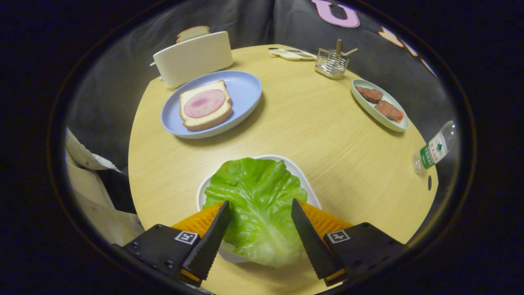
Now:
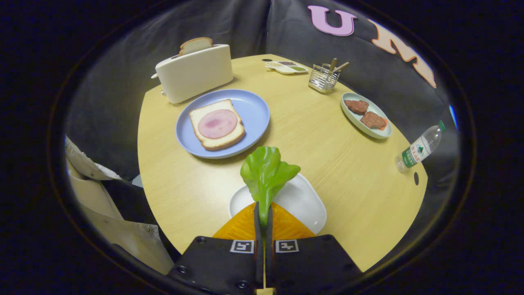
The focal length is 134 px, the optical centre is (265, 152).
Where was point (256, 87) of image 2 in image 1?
[256, 71]
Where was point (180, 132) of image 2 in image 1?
[167, 114]
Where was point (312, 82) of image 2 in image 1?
[319, 67]
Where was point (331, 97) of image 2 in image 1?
[341, 83]
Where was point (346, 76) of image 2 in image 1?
[357, 66]
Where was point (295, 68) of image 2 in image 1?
[301, 55]
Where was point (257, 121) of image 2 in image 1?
[247, 99]
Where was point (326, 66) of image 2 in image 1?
[333, 51]
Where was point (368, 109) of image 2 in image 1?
[382, 98]
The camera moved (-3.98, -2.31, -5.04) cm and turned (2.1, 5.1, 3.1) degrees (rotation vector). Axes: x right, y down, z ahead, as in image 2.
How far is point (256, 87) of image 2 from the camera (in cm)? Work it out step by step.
Same point in image 1: (256, 71)
Lens distortion: too large to triangulate
Depth by eye ≈ 38.0 cm
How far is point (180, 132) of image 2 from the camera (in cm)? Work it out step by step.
Same point in image 1: (167, 114)
Lens distortion: too large to triangulate
Depth by eye ≈ 24.6 cm
